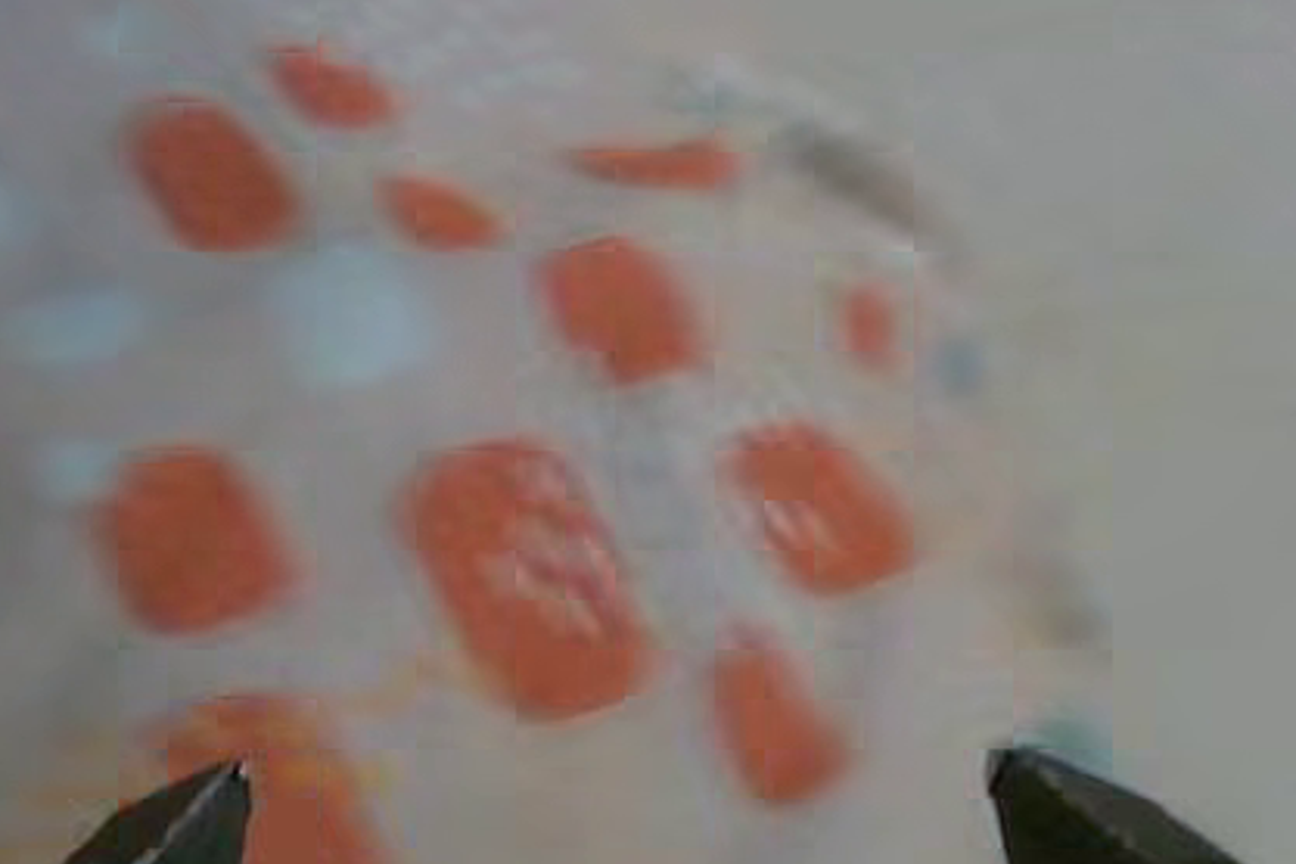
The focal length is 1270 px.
Judging from the image, the orange spots is about 5 centimetres long.
In camera coordinates, the orange spots has a depth of 19 centimetres.
